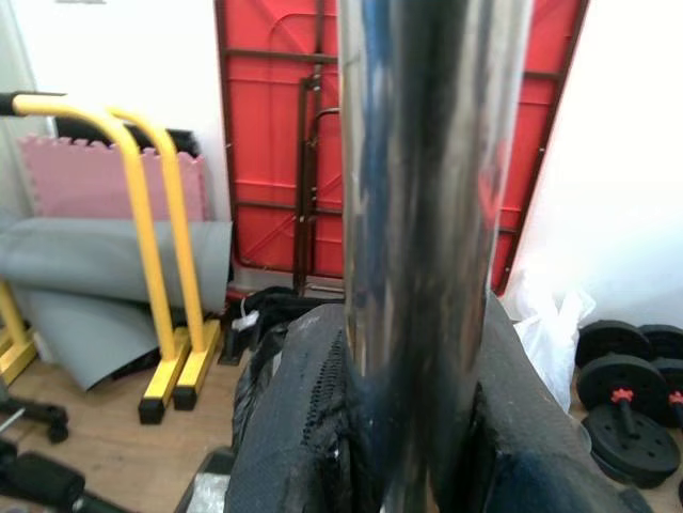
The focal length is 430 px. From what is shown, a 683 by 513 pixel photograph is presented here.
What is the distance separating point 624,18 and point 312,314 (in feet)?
4.205

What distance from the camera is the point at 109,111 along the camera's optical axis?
936 millimetres

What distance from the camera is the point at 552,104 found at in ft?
3.469

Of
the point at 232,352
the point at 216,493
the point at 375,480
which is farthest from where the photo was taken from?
the point at 232,352

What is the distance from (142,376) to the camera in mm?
1219

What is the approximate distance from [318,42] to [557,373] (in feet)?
3.391

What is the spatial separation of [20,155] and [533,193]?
149.8cm

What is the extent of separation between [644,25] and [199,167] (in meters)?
1.183

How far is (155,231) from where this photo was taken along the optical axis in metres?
1.145

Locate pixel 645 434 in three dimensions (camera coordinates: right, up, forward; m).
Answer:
(0.729, -0.441, 1.039)

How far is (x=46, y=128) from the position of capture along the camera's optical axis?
4.352 feet

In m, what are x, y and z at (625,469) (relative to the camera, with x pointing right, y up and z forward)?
(0.643, -0.495, 0.978)

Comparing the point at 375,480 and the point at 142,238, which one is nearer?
the point at 375,480

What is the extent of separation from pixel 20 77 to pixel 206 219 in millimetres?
657

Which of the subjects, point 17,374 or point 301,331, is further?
point 17,374

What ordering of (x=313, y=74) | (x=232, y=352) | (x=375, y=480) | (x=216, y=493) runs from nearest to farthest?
(x=375, y=480), (x=216, y=493), (x=313, y=74), (x=232, y=352)

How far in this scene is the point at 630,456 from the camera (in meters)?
0.986

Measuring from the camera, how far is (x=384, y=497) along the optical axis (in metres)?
0.063

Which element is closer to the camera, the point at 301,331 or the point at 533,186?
the point at 301,331

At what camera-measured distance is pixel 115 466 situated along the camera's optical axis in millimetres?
980

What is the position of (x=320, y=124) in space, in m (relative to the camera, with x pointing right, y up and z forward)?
(-0.055, 0.331, 1.140)

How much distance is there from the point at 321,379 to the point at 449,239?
0.029m

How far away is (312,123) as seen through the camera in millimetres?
1111
